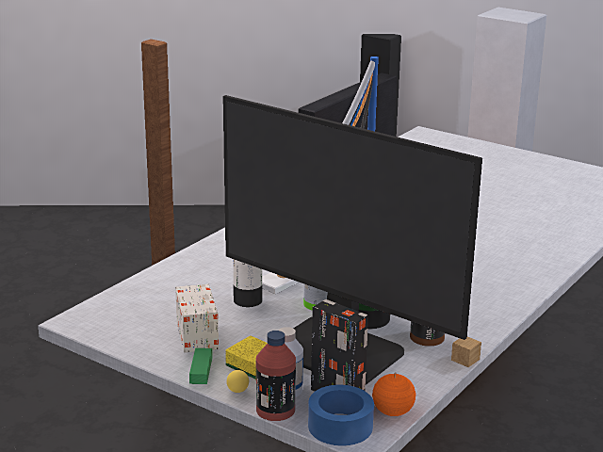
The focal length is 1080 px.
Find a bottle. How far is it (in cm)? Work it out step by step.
Pixel: (275, 379)
Endpoints: (276, 330), (276, 420)
Span in the image = 420 − 330 = 90 px
Real span ≈ 15.6 cm
Distance from the camera = focal length × real span ÷ span in the image = 1080 × 15.6 ÷ 90 = 187.2 cm
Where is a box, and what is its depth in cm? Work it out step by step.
Pixel: (338, 346)
Endpoints: (338, 384), (340, 305)
Span in the image = √((340 − 338)² + (384 − 305)²) = 79 px
Real span ≈ 14.1 cm
Distance from the camera = focal length × real span ÷ span in the image = 1080 × 14.1 ÷ 79 = 192.8 cm
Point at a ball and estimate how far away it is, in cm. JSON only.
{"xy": [237, 381], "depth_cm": 188.1}
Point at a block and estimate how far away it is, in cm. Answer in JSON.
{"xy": [201, 366], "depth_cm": 194.1}
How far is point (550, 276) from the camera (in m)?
2.340
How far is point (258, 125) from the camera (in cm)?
196.3
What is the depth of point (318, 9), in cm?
426.9
